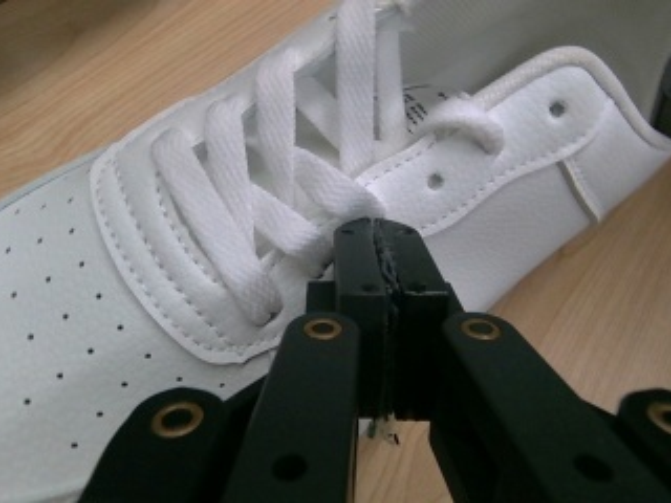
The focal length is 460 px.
- Depth of the spot at 474,372 from the viewer?
(A) 2 centimeters
(B) 6 centimeters
(C) 11 centimeters
(D) 4 centimeters
- B
- How far into the scene is the spot at 294,175, counting from the camera?
(A) 16 centimeters
(B) 11 centimeters
(C) 24 centimeters
- B
- How far does the camera sit from the spot at 550,267?
(A) 20 centimeters
(B) 11 centimeters
(C) 6 centimeters
(D) 36 centimeters
- A
- What is the distance between the camera and the spot at 344,212?
(A) 6 centimeters
(B) 11 centimeters
- B
